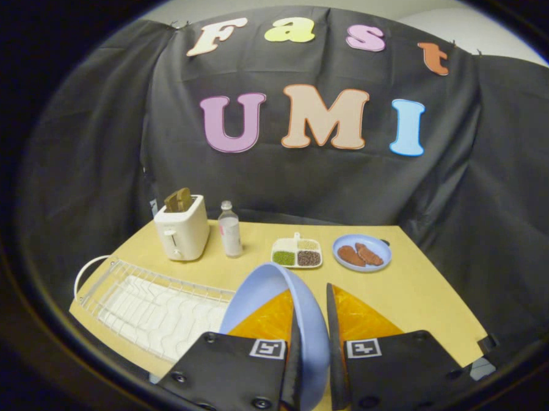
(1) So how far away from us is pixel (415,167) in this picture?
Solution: 693 millimeters
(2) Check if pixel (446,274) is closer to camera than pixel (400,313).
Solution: No
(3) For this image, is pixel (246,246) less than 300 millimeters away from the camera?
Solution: No
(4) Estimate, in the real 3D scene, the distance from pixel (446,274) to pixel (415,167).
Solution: 689 millimeters
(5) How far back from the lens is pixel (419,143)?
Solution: 669 millimeters
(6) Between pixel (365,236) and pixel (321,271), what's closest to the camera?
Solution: Pixel (321,271)
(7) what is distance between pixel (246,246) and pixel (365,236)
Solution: 406 millimeters
